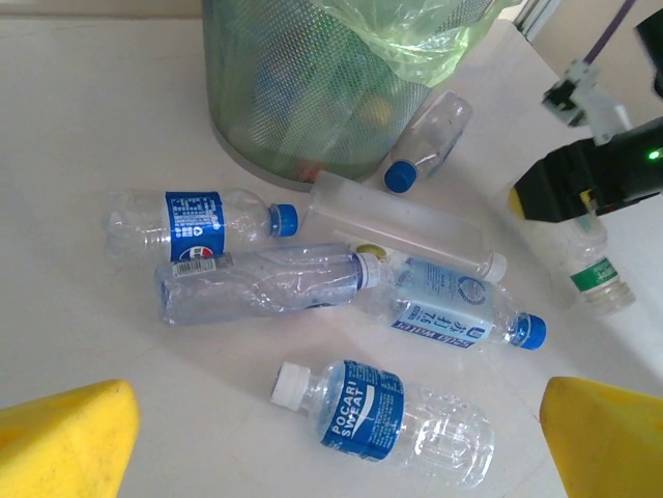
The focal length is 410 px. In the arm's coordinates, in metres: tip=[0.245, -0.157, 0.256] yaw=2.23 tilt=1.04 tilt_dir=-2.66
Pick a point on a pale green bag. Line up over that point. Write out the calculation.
Pale green bag: at (415, 42)
Going straight down, the gripper lands at: (243, 472)
Error right in the image ≈ 0.066 m
Error up in the image ≈ 0.234 m
Image right, in the arm's axes = (cos(yaw), sin(yaw)) = (cos(2.23), sin(2.23)) = (-0.612, 0.790)
Image up, in the arm's axes = (-sin(yaw), cos(yaw)) = (-0.790, -0.612)
Move = error right * image right + error up * image up = 0.066 * (-0.612, 0.790) + 0.234 * (-0.790, -0.612) = (-0.225, -0.091) m
New position = tip + move = (0.245, -0.157) + (-0.225, -0.091) = (0.020, -0.248) m
Distance to move = sqrt((-0.225)^2 + (-0.091)^2) = 0.243 m
Lined up to begin with (within 0.02 m)? 0.243 >= 0.02, so no
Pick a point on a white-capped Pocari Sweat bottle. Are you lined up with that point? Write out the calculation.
White-capped Pocari Sweat bottle: at (382, 420)
Going straight down, the gripper lands at: (243, 472)
Error right in the image ≈ 0.085 m
Error up in the image ≈ 0.029 m
Image right, in the arm's axes = (cos(yaw), sin(yaw)) = (cos(2.23), sin(2.23)) = (-0.612, 0.790)
Image up, in the arm's axes = (-sin(yaw), cos(yaw)) = (-0.790, -0.612)
Move = error right * image right + error up * image up = 0.085 * (-0.612, 0.790) + 0.029 * (-0.790, -0.612) = (-0.075, 0.049) m
New position = tip + move = (0.245, -0.157) + (-0.075, 0.049) = (0.170, -0.108) m
Distance to move = sqrt((-0.075)^2 + 0.049^2) = 0.090 m
Lined up (within 0.02 m)? 0.090 >= 0.02, so no
